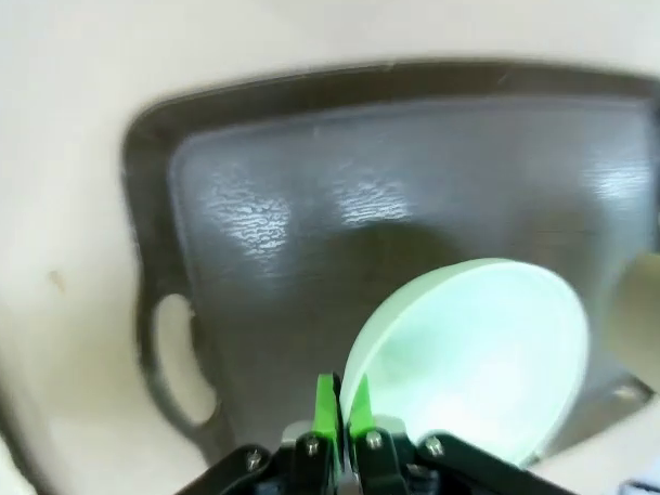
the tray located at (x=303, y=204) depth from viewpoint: 21.0 centimetres
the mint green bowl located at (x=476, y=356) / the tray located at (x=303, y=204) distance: 11.7 centimetres
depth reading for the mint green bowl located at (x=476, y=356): 15.5 centimetres
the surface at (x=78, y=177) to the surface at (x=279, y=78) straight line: 12.1 centimetres
